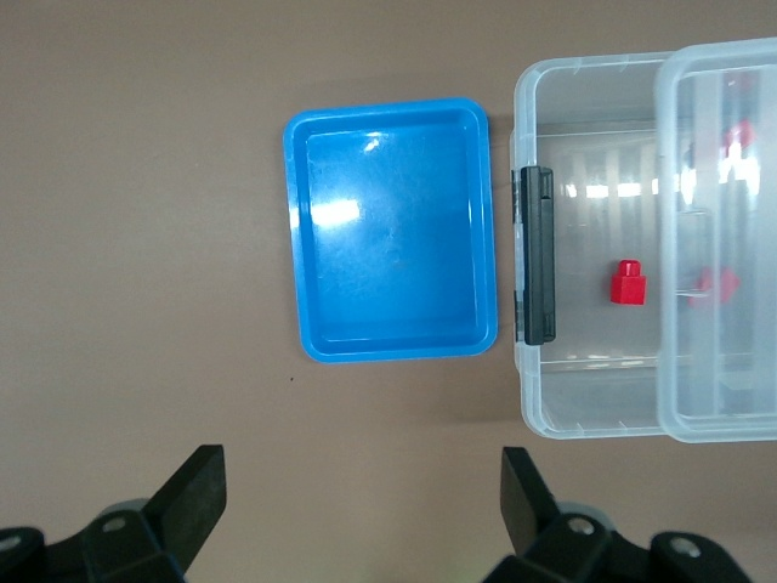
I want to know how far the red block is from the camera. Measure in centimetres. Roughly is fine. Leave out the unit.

60

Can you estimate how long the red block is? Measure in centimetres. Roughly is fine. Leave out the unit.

6

